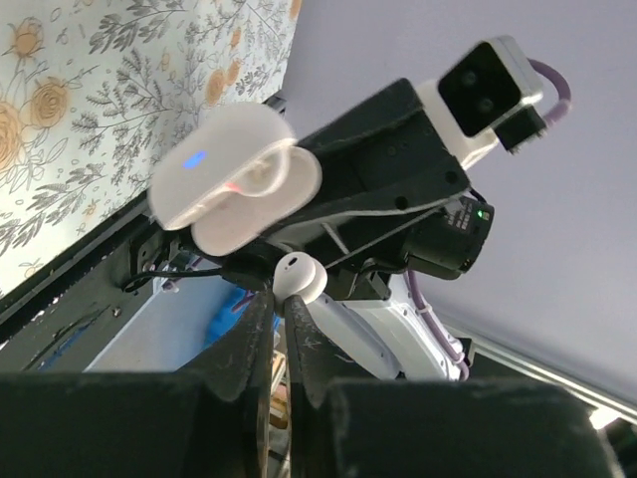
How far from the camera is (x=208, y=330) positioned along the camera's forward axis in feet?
2.77

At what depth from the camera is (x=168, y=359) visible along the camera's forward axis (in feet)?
2.19

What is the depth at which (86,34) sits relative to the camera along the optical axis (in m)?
0.24

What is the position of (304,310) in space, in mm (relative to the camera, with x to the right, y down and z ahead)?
(-4, 20, 118)

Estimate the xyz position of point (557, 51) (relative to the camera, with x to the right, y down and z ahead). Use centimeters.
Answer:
(30.3, -23.8, 56.9)

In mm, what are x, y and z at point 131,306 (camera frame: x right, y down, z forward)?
(-202, 73, 446)

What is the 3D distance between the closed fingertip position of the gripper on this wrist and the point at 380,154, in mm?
133

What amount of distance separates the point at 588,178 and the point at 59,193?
0.68 metres

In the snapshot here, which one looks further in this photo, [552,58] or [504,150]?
[504,150]

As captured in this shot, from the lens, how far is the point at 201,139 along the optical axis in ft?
0.53

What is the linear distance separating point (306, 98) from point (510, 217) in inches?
15.02

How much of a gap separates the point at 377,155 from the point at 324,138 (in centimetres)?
4.7

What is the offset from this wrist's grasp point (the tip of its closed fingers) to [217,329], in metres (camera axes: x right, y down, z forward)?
(-0.194, 0.165, 0.717)

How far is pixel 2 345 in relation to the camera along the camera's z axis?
0.902ft

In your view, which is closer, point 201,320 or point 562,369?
point 201,320

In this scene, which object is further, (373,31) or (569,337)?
(569,337)

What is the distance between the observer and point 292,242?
21.6 cm

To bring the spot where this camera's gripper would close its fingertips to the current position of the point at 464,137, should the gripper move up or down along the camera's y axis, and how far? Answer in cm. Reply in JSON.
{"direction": "up", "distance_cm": 8.0}

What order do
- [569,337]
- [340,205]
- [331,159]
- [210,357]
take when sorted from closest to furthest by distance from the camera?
[210,357]
[340,205]
[331,159]
[569,337]

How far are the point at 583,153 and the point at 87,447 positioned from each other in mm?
729

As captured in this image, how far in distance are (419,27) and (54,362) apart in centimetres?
59.0

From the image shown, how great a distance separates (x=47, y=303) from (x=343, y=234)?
0.769 feet

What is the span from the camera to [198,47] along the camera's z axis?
37.2 centimetres

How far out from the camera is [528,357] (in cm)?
87.1

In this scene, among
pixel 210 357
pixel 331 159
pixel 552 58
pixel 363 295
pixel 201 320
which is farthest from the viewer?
pixel 201 320

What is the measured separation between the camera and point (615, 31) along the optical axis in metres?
0.54

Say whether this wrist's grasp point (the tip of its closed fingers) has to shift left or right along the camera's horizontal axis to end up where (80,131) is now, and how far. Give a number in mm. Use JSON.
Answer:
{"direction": "left", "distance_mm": 142}
